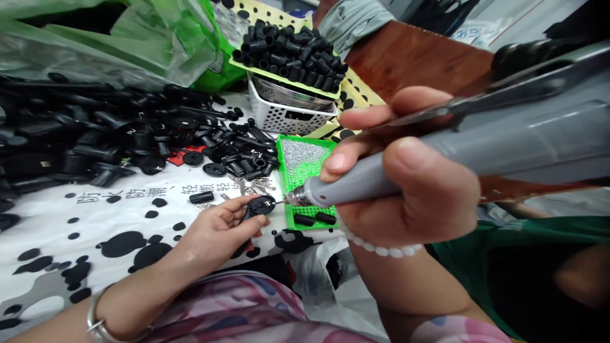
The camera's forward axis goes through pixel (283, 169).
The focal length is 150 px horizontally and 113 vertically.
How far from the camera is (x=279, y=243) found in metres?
0.218

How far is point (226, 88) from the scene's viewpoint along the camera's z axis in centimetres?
41.4

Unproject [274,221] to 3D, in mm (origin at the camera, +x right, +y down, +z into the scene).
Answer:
(-14, 109, 236)

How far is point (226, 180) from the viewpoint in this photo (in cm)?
25.5

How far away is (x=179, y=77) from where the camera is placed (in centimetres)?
28.0

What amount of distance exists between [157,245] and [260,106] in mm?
319

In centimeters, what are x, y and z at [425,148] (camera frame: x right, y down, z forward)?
(5.2, -1.1, 5.4)

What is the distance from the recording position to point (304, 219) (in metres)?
0.222

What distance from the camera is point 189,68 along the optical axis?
0.279 m

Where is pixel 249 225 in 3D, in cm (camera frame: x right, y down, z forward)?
(-3.8, 8.1, 16.4)

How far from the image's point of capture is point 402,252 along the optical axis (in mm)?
101

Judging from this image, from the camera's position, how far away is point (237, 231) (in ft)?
0.507

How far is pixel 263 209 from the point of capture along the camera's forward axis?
19.7 cm
